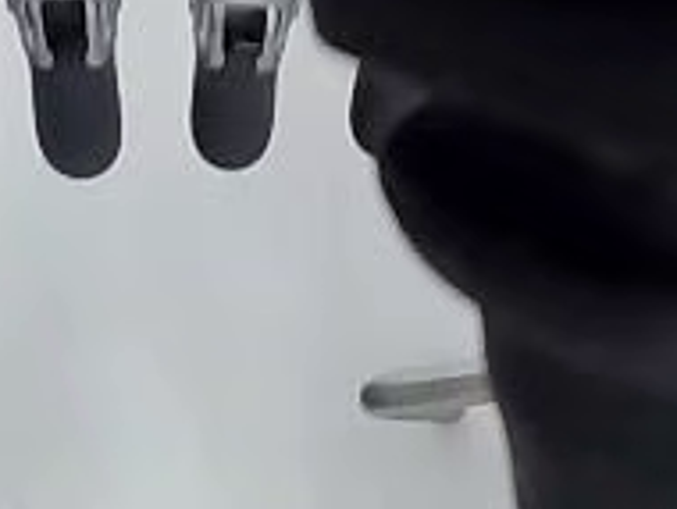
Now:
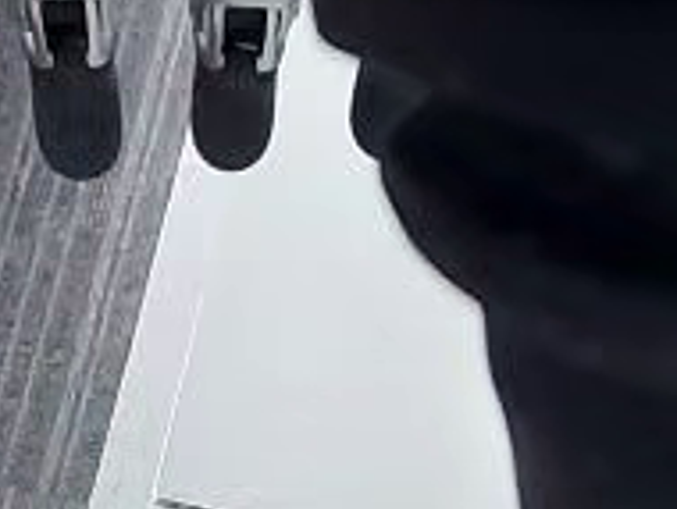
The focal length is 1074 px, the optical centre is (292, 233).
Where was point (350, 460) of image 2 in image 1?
[15, 444]
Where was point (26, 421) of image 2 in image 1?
out of view
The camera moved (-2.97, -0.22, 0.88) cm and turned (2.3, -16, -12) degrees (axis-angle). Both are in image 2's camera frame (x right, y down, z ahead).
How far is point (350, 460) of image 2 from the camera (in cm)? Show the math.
Same point in image 1: (15, 444)
Lens distortion: small
With the camera's turn undone = (15, 444) rotated by (-2.3, 16, 12) degrees = (277, 451)
Disparity in x = 277 − 350 = -73 px
Pixels from centre = 277 − 292 = -15 px
Depth = (focal length × move right − pixels from centre × move ahead) / disparity = (1074 × (-2.97) − (-15) × 0.88) / (-73) = (-3189.78 − (-13.2)) / (-73) = -3176.58 / (-73) = 43.5 cm
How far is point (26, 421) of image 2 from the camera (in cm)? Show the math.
Same point in image 1: out of view, so can't triangulate
Depth ≈ 55.4 cm
